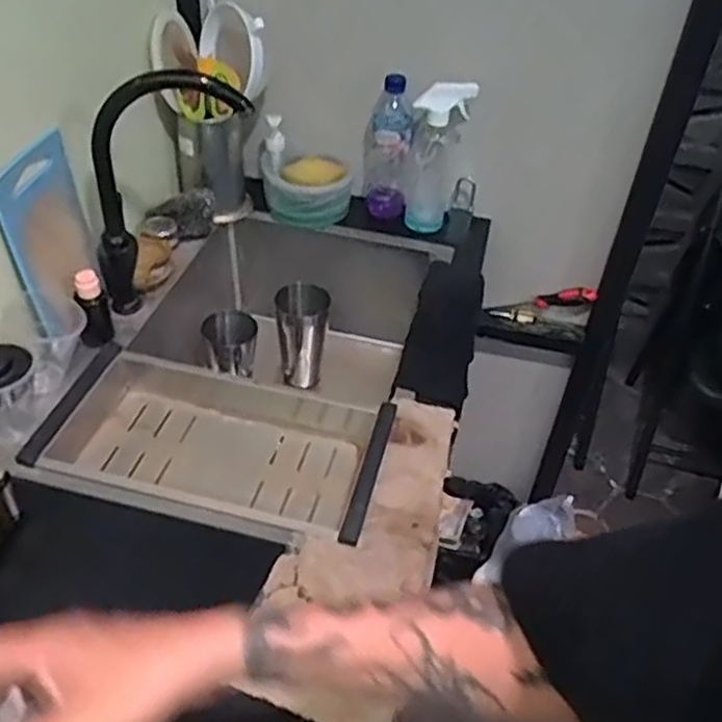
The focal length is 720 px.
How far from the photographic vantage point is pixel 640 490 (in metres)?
2.179

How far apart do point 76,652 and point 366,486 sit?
16.16 inches

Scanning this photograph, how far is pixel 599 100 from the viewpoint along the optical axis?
2.815ft

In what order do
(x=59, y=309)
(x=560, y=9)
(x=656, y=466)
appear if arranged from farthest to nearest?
1. (x=656, y=466)
2. (x=59, y=309)
3. (x=560, y=9)

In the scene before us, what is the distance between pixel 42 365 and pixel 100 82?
14.85 inches

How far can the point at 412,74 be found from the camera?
1007mm

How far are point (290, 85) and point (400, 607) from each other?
0.961 metres

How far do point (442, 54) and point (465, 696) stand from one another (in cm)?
79.7

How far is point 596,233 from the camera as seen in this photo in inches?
45.99

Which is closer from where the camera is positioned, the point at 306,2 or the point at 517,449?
the point at 306,2

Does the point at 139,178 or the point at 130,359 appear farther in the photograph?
the point at 139,178

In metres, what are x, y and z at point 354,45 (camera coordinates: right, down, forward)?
(-0.010, -0.451, 1.031)

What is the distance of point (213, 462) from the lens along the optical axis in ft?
2.777

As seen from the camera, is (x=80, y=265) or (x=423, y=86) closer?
(x=80, y=265)

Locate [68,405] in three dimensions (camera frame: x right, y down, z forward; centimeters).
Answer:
(-34.2, 5.2, 84.3)

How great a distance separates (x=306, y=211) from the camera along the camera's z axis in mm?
1141

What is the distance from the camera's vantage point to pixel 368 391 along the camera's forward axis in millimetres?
1303

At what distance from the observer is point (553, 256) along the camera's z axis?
126.9 centimetres

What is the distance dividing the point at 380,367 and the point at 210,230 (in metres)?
0.374

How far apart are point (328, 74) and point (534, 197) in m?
0.373

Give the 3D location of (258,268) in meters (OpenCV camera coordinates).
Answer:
(-0.173, -0.156, 1.220)

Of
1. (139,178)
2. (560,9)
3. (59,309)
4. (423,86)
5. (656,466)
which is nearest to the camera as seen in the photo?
(560,9)

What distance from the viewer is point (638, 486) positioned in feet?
7.150
